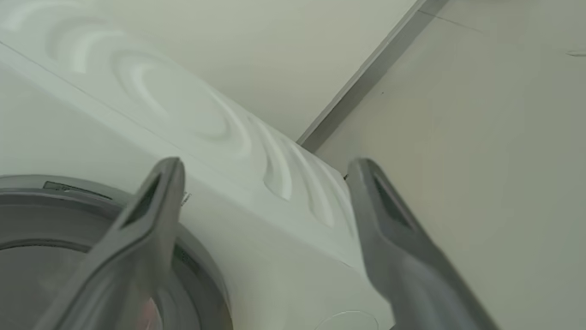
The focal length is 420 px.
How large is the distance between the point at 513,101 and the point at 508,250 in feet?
0.841

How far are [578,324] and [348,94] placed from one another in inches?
32.50

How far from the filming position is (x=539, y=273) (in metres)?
0.549

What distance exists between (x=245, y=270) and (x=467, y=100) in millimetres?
521

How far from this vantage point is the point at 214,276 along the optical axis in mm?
515

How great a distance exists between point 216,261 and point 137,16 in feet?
2.065

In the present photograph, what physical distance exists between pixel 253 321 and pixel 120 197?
255mm

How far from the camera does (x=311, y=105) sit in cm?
108.2

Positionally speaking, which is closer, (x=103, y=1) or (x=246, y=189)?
(x=246, y=189)

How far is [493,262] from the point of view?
1.980 ft

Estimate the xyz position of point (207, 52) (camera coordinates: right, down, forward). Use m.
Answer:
(-0.200, -0.263, 0.964)

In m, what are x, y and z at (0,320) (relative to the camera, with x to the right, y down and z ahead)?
(-0.391, 0.210, 0.541)

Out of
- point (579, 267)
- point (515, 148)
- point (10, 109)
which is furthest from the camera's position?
point (515, 148)

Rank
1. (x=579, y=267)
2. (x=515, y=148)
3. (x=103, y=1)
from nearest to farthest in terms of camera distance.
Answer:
(x=579, y=267)
(x=515, y=148)
(x=103, y=1)

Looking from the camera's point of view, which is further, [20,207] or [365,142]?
[365,142]

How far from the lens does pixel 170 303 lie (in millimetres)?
509

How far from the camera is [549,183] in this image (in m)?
0.596

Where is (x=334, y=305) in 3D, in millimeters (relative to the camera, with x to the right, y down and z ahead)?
(55, 190, 603)

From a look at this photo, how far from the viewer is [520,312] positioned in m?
0.544

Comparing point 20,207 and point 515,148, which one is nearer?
point 20,207

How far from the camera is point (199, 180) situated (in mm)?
473

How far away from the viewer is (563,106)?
63.7cm

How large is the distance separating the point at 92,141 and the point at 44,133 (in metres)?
0.049
